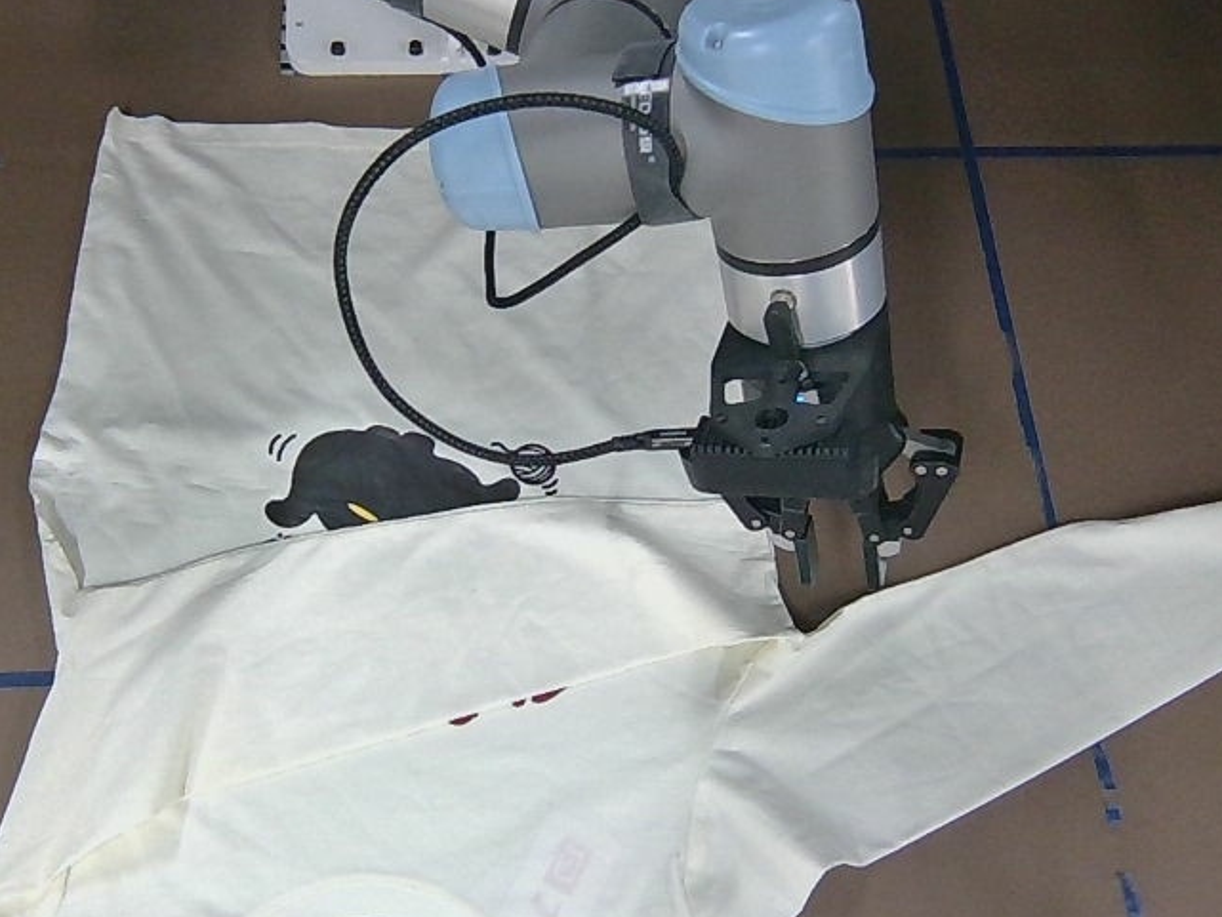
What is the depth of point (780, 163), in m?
0.55
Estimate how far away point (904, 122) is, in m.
1.03
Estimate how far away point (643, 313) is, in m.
0.95
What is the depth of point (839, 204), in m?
0.56
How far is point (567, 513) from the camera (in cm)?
86.8
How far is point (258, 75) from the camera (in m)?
1.02
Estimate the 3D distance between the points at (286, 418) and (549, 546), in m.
0.20
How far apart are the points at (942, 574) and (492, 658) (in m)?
0.30
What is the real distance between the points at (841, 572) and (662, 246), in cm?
27.4
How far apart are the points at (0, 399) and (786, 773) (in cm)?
57.5
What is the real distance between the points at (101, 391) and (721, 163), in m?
0.52
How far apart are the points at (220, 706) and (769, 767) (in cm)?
33.9
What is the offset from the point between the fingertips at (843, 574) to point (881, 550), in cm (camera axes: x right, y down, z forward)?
1.3, -1.6, -3.3
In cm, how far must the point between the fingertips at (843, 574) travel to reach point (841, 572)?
13.3
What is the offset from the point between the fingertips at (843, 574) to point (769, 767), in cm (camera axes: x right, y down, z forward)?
-3.2, 12.2, 6.2
